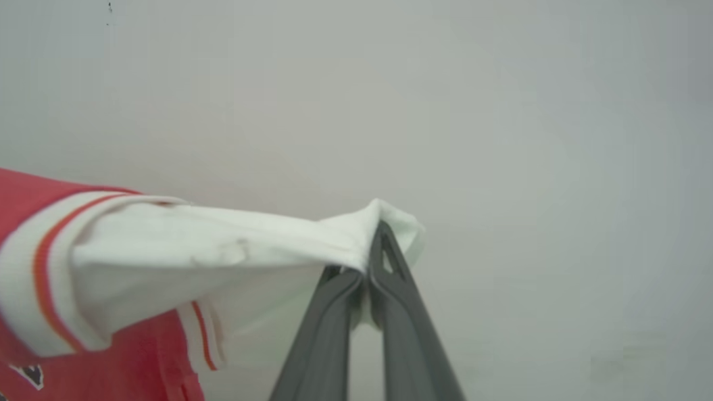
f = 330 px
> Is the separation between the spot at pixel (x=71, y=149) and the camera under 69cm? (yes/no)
yes
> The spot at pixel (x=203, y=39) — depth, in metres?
0.350m
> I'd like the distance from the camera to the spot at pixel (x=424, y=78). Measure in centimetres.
34.7cm
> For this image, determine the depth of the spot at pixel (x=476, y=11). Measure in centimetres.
32.2cm
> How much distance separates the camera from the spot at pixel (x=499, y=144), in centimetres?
36.0cm
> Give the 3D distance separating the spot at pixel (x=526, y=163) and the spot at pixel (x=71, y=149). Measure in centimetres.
54.3cm
